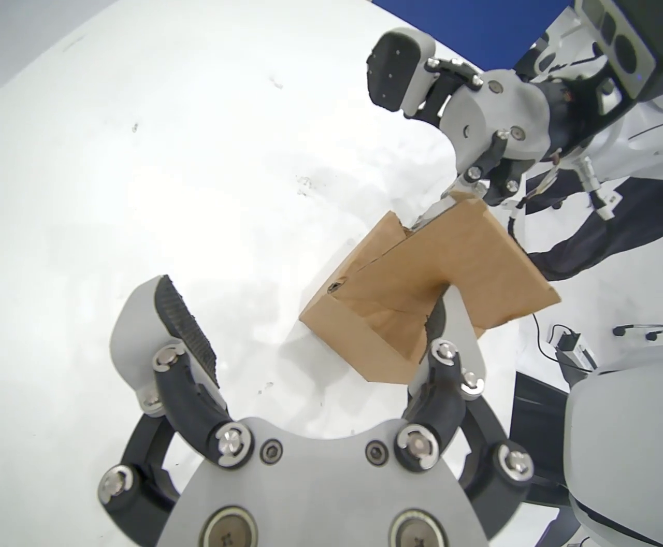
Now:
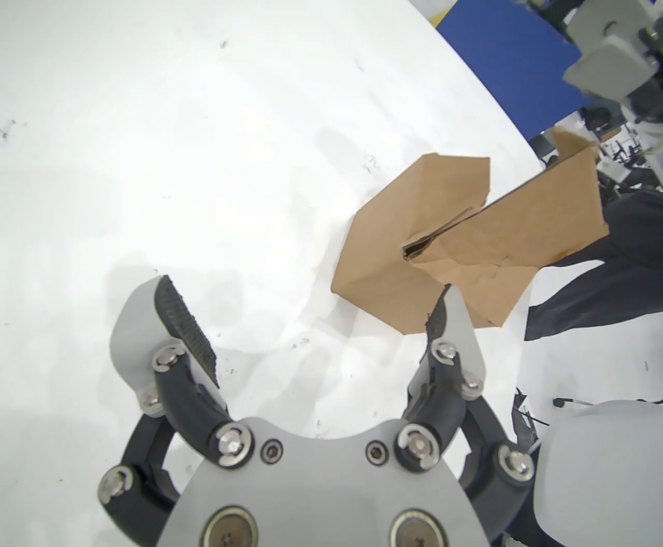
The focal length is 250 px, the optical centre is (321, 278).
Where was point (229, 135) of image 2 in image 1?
[160, 218]
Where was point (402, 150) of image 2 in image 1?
[341, 157]
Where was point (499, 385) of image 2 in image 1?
[493, 368]
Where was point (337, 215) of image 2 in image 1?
[280, 255]
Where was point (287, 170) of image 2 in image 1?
[221, 229]
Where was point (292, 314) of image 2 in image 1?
[252, 364]
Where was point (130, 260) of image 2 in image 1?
[105, 361]
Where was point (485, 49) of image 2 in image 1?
out of view
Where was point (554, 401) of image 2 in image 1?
[614, 330]
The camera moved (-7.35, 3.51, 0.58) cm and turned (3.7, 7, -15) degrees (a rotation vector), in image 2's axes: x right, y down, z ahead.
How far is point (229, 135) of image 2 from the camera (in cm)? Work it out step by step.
Match in image 1: (160, 218)
Lens distortion: small
Corrected for the turn = (160, 218) rotated by (-3.7, -7, 15) degrees = (138, 184)
Parallax in x = 138 − 229 = -91 px
Pixels from centre = 138 − 321 = -183 px
Depth = (focal length × move right − pixels from centre × move ahead) ÷ parallax = (250 × (-7.35) − (-183) × 0.58) ÷ (-91) = (-1837.5 − (-106.14)) ÷ (-91) = -1731.36 ÷ (-91) = 19.0 cm
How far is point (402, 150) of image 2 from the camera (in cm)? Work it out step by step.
Match in image 1: (341, 157)
Lens distortion: small
Corrected for the turn = (341, 157) rotated by (-3.7, -7, 15) degrees = (338, 182)
Parallax in x = 338 − 402 = -64 px
Pixels from centre = 338 − 321 = 17 px
Depth = (focal length × move right − pixels from centre × move ahead) ÷ parallax = (250 × (-7.35) − 17 × 0.58) ÷ (-64) = (-1837.5 − 9.86) ÷ (-64) = -1847.36 ÷ (-64) = 28.9 cm
